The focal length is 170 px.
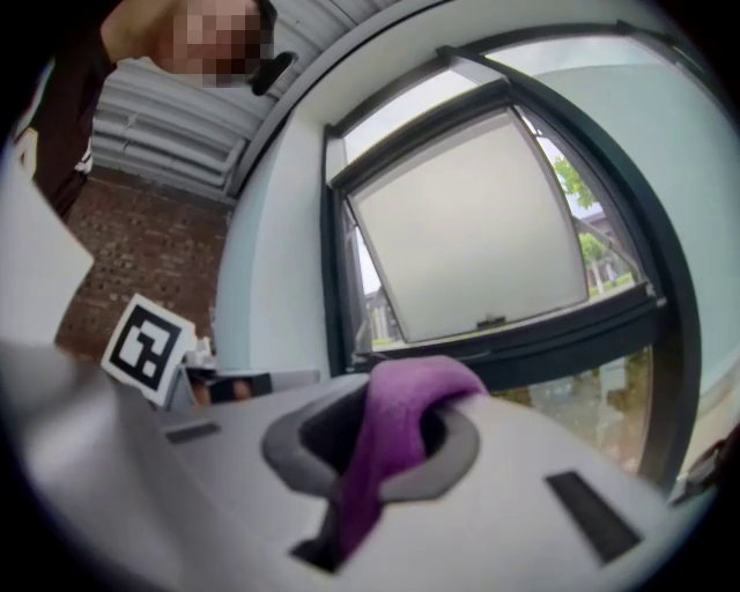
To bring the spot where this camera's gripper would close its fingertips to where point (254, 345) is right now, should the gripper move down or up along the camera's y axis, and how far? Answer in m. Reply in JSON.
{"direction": "down", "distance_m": 0.074}

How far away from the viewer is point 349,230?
0.715 metres

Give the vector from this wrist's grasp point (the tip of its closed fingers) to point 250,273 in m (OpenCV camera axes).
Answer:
(-0.320, -0.103, 0.305)

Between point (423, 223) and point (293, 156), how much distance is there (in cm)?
65.2

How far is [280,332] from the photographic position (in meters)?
0.428

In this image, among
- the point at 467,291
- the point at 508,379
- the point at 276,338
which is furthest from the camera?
the point at 467,291

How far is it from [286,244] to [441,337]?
678mm

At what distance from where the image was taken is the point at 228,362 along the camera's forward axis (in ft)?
1.498

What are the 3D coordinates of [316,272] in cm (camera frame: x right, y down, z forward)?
(-19.9, -6.9, 59.7)

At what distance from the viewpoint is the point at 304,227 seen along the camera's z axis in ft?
1.974

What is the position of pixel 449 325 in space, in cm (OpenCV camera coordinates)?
(30.8, 13.5, 66.2)

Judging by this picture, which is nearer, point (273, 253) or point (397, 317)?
point (273, 253)

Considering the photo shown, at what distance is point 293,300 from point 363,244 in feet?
1.380

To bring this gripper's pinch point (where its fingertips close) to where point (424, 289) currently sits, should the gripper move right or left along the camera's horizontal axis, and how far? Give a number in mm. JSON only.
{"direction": "right", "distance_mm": 220}

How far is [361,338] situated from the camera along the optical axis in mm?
580

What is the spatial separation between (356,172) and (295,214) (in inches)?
12.31

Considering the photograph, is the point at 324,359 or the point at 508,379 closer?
the point at 508,379

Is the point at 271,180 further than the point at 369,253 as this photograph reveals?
No

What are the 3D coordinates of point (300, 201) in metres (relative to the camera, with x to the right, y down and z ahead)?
(-0.283, -0.353, 0.609)

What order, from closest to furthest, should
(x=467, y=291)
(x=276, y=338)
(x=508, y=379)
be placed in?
(x=508, y=379) < (x=276, y=338) < (x=467, y=291)

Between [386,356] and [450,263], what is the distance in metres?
0.418

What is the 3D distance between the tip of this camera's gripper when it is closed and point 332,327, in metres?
0.461

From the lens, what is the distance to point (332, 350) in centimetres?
52.8

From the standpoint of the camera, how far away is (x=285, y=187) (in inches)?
21.95

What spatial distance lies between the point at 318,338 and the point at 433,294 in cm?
46.1

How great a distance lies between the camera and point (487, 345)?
0.297m

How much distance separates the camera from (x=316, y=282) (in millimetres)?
586
